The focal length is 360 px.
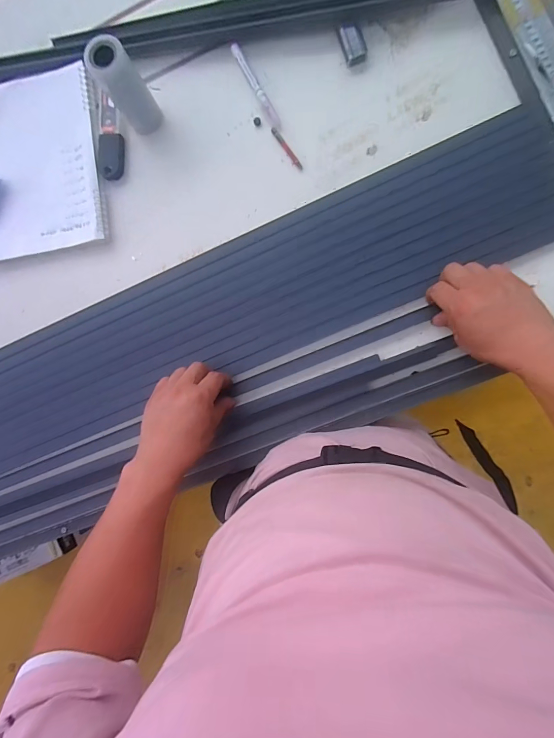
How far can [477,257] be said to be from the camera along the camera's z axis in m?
0.453

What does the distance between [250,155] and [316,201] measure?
11.1 cm

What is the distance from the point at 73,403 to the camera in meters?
0.509

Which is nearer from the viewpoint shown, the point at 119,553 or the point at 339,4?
the point at 119,553

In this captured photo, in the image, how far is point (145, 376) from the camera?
506 millimetres

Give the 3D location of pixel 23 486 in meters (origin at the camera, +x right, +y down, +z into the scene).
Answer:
(-0.367, 0.171, 0.524)

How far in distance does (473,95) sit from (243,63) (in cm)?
30.1

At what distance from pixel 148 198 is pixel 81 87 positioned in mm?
181

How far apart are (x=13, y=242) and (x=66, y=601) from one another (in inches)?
18.96

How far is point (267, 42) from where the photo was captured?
1.594 feet

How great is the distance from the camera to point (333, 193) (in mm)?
484

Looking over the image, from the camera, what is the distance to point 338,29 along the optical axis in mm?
472

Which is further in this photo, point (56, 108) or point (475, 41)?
point (56, 108)

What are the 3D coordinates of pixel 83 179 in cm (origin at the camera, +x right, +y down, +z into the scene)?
(-27.3, -26.8, 51.2)

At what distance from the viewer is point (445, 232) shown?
44.8 centimetres

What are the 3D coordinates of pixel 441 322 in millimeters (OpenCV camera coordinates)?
(203, -58, 446)

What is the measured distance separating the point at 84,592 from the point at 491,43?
75.9cm

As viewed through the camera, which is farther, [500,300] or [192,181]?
[192,181]

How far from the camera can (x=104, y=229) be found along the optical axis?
512mm

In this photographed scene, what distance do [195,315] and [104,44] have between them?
0.320m

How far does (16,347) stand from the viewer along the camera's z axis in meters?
0.521

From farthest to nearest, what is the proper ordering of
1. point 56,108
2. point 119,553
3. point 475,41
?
point 56,108 → point 475,41 → point 119,553

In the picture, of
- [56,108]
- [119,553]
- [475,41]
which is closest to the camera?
[119,553]
